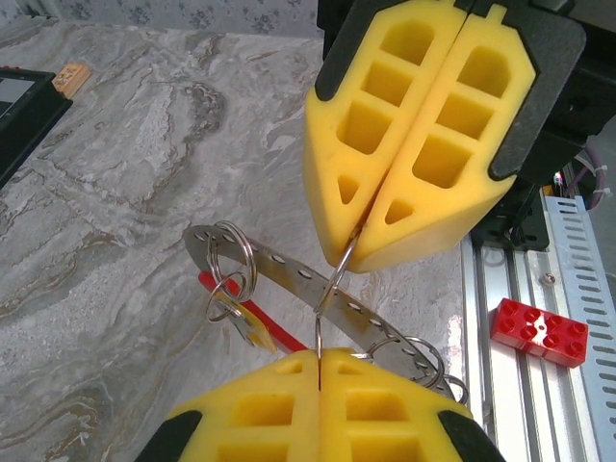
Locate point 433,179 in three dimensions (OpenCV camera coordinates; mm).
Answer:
(30, -13, 92)

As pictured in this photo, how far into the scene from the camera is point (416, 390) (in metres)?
0.07

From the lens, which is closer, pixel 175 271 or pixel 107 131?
pixel 175 271

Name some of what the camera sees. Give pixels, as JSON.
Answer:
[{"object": "keyring", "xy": [252, 271]}]

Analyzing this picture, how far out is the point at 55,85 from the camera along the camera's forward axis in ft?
1.63

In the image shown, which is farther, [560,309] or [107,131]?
[107,131]

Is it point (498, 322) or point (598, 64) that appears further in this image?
point (498, 322)

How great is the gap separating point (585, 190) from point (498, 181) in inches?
16.12

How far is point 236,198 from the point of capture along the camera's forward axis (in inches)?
15.83

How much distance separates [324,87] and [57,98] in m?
0.53

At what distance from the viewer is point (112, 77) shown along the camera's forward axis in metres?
0.53

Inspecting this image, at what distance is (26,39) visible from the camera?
586 millimetres

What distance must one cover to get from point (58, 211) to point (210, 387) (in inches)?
10.16

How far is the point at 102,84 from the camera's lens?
51.8cm

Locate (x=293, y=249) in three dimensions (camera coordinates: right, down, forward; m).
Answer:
(-0.019, 0.017, 0.365)

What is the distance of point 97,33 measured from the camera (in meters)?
0.59

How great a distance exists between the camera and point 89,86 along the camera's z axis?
0.52 m

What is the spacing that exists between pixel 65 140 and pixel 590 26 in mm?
521
